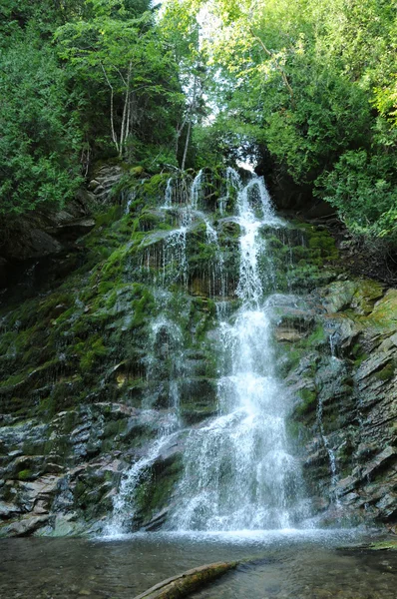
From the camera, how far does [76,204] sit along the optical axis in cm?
1681

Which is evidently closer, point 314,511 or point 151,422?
point 314,511

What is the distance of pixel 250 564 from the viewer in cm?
540

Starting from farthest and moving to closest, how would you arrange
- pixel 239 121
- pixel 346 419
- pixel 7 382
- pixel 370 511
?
1. pixel 239 121
2. pixel 7 382
3. pixel 346 419
4. pixel 370 511

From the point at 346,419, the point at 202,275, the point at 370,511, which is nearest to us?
the point at 370,511

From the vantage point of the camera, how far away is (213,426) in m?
9.60

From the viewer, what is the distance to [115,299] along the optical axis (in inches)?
477

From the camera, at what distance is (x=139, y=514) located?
839 centimetres

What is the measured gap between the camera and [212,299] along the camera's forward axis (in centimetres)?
1317

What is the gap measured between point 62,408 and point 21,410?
1.09m

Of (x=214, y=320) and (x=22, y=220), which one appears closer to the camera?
(x=214, y=320)

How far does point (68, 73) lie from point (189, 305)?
1395cm

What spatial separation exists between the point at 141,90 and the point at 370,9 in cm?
1151

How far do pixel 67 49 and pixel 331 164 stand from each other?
39.5ft

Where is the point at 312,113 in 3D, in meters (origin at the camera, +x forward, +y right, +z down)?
(15.51, 3.90, -6.36)

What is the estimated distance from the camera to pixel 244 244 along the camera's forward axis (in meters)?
14.6

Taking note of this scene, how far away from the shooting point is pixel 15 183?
13.1 m

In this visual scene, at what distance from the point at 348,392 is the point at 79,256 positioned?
957 centimetres

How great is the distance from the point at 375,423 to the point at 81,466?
6089mm

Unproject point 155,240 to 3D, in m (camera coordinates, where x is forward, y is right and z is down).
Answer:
(13.87, -1.33, -1.81)

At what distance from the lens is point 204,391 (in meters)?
10.5

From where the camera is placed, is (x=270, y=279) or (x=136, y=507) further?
(x=270, y=279)

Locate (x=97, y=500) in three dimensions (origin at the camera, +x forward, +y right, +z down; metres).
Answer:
(8.69, -1.94, 3.85)
